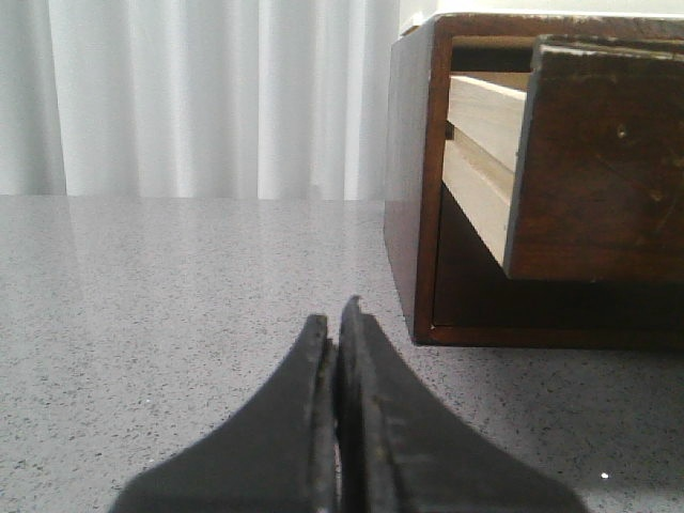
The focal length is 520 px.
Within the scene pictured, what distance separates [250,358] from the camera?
0.338 meters

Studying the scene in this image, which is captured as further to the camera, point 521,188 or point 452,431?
point 521,188

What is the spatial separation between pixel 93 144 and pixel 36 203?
11.1 centimetres

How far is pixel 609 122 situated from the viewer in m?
0.165

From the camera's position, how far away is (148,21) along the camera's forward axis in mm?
704

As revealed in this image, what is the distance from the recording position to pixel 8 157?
0.759 meters

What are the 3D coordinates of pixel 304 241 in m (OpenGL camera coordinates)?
(-0.043, -0.009, -0.583)

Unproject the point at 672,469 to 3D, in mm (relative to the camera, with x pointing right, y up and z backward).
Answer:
(155, -112, -248)

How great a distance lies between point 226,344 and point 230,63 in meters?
0.484

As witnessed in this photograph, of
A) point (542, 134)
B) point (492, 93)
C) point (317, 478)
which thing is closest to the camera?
point (317, 478)

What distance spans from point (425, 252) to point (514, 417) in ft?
0.360

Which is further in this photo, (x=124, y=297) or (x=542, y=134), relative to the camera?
(x=124, y=297)

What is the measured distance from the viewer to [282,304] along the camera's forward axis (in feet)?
1.376

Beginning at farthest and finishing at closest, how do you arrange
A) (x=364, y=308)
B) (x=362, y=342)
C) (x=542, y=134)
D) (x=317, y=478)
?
(x=364, y=308) → (x=542, y=134) → (x=362, y=342) → (x=317, y=478)

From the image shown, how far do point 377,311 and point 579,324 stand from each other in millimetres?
141

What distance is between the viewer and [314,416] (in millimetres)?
78

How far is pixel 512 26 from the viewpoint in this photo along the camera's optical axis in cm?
29.8

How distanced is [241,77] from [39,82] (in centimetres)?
28.1

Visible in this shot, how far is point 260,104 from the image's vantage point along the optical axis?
73.8 cm

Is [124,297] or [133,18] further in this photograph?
[133,18]

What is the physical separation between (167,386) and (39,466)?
0.251 feet

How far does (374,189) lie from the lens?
0.777 m

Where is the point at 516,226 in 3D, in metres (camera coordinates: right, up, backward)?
(0.059, 0.002, -0.179)
